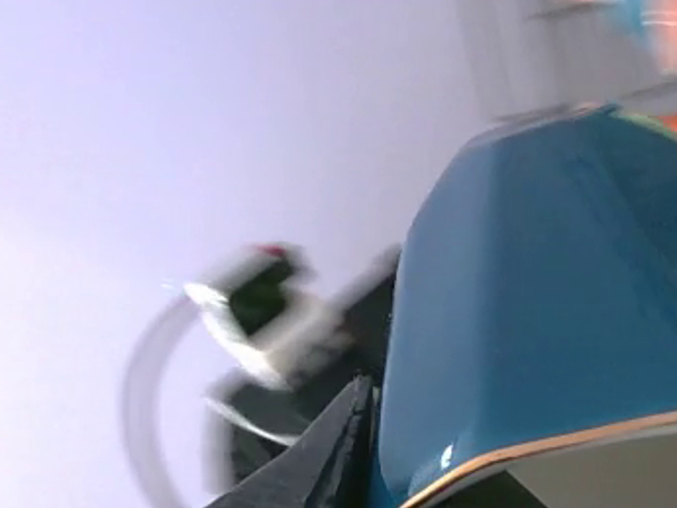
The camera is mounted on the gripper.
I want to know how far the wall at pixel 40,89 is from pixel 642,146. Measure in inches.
About 27.1 inches
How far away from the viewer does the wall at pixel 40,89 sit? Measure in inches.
About 29.2 inches
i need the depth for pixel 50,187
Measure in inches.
About 30.1 inches
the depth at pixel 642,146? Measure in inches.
About 5.9 inches
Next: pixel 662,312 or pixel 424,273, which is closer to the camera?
Pixel 662,312
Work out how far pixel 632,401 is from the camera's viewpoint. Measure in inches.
About 3.8 inches
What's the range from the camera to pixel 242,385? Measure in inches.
About 16.6 inches
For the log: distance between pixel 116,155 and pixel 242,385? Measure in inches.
About 15.6 inches
